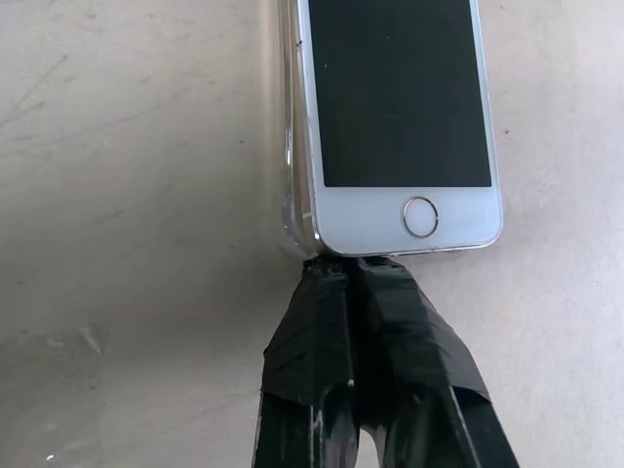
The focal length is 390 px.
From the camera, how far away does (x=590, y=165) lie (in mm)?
149

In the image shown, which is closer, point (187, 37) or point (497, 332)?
point (187, 37)

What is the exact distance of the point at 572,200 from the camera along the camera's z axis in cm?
14.3

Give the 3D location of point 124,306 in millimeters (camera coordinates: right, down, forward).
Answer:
(-40, 16, 83)

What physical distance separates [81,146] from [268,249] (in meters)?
0.047

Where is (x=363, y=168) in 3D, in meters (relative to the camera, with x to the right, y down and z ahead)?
(0.013, -0.015, 0.090)

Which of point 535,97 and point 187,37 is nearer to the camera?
point 187,37

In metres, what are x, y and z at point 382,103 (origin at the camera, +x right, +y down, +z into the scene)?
(0.018, -0.031, 0.094)

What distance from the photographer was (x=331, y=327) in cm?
6.4

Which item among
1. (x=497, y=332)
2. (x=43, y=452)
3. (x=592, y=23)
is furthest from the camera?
(x=592, y=23)

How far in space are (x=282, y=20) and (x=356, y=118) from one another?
0.031m

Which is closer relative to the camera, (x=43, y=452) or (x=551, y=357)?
(x=43, y=452)

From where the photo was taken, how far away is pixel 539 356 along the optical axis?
13.1cm

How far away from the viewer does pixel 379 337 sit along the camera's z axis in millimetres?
64

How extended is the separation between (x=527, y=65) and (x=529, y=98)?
0.012m

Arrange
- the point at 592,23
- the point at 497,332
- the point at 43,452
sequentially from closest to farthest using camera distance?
1. the point at 43,452
2. the point at 497,332
3. the point at 592,23

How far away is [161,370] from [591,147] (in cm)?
17.0

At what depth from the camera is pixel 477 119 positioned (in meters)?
0.108

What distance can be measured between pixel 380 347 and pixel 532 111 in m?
0.120

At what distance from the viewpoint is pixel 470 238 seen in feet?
0.336

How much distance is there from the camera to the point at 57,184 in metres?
0.080

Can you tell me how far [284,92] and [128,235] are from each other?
5.0 centimetres

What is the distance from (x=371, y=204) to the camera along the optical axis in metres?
0.090
